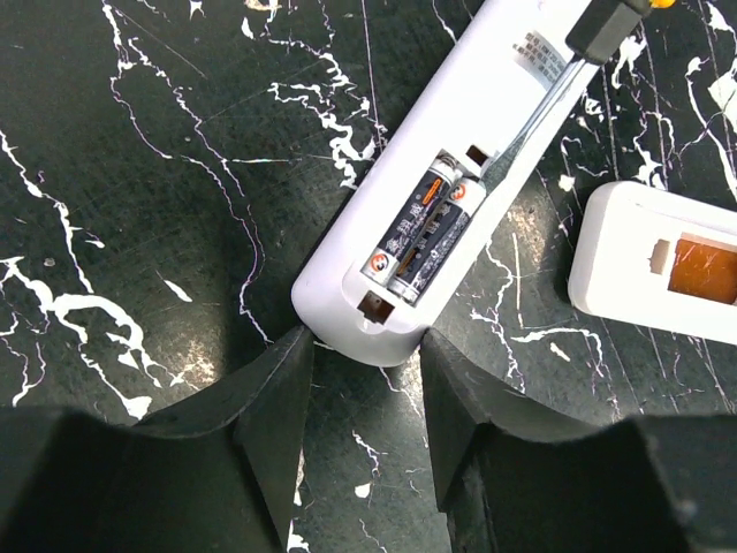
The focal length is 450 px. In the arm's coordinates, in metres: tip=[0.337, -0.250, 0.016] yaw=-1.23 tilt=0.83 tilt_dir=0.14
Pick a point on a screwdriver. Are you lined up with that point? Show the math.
Screwdriver: pixel (607, 22)
Where the gripper would land if lowered straight down: (364, 338)
Offset right in the picture ~ 0.045 m
Offset up in the picture ~ 0.083 m
Picture right, in the arm's axes = (cos(yaw), sin(yaw)) = (cos(-1.23), sin(-1.23)) = (0.334, -0.942)
Picture up, in the arm's axes = (-sin(yaw), cos(yaw)) = (0.942, 0.334)
Move = offset right * picture right + offset up * picture up = 0.045 * (0.334, -0.942) + 0.083 * (0.942, 0.334) = (0.093, -0.015) m
Target = tip + move = (0.337, -0.250) + (0.093, -0.015) = (0.430, -0.265) m
Length of the move = sqrt(0.093**2 + (-0.015)**2) = 0.094 m
Lined up (within 0.02 m)? 0.094 >= 0.02, so no
